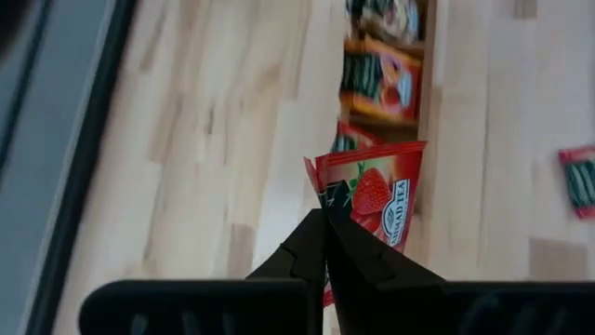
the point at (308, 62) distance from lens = 35.1 cm
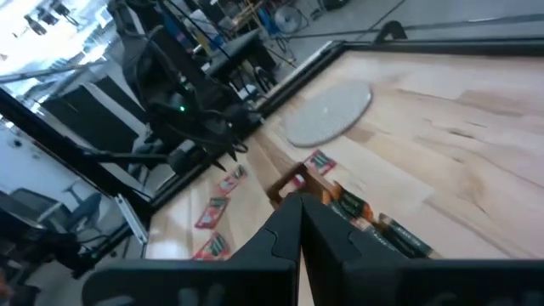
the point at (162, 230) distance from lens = 66.2 cm
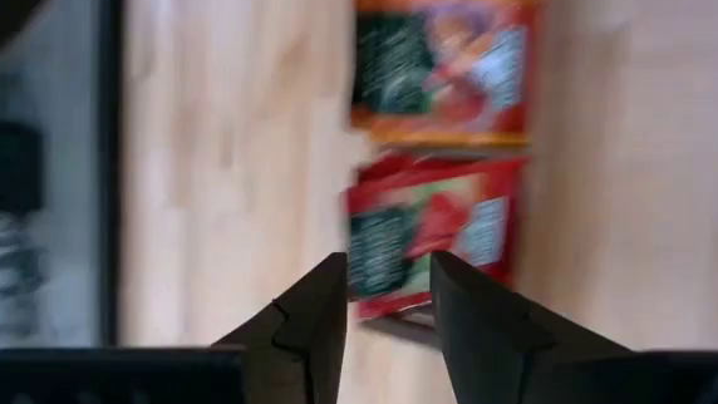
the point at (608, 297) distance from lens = 19.0 cm
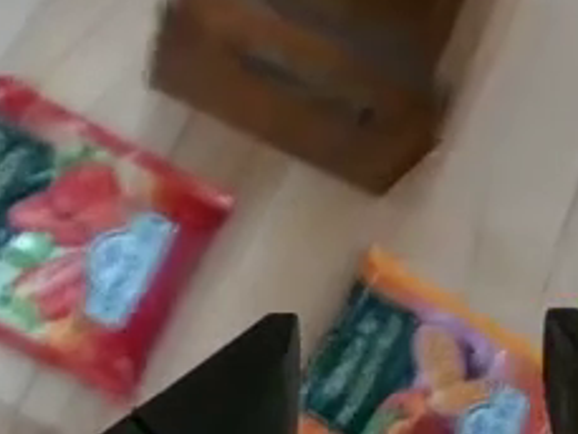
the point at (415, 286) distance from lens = 24.5 cm
